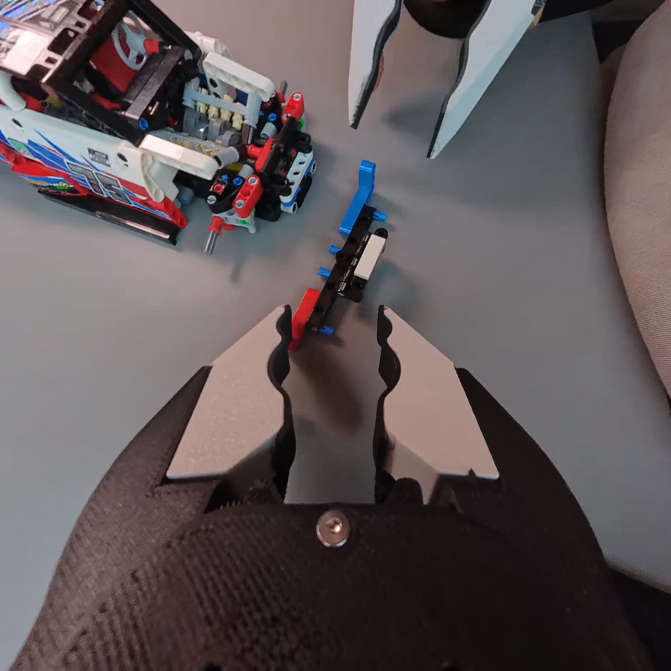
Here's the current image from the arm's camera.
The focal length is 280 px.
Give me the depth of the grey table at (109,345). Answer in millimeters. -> ~165mm
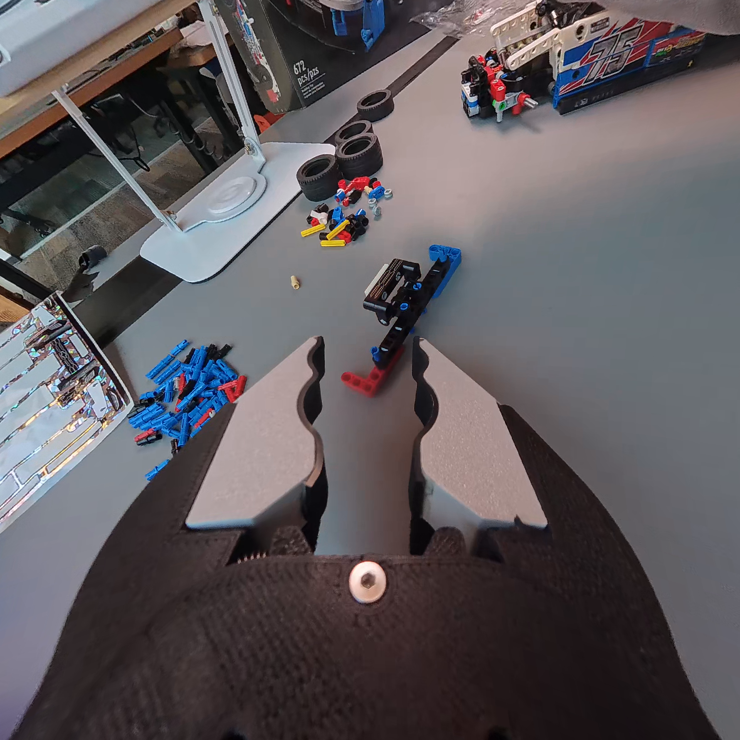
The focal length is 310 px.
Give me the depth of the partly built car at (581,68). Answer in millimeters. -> ~247mm
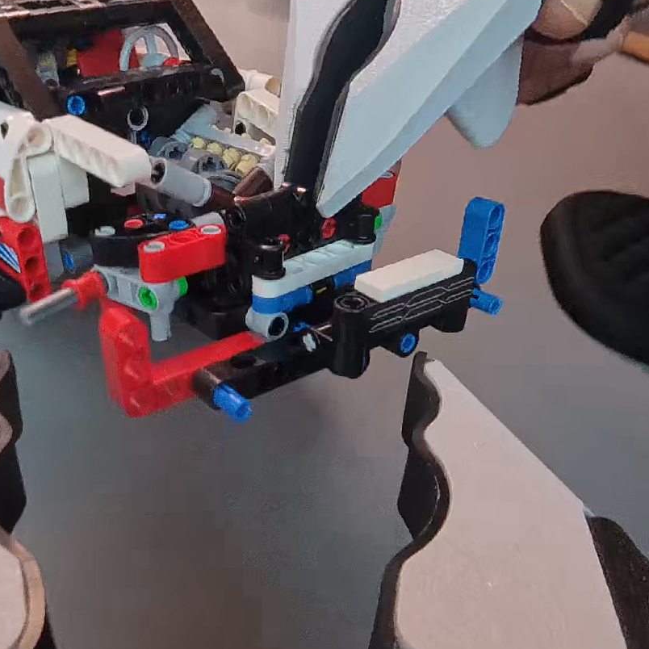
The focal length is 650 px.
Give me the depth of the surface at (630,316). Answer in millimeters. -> ~329mm
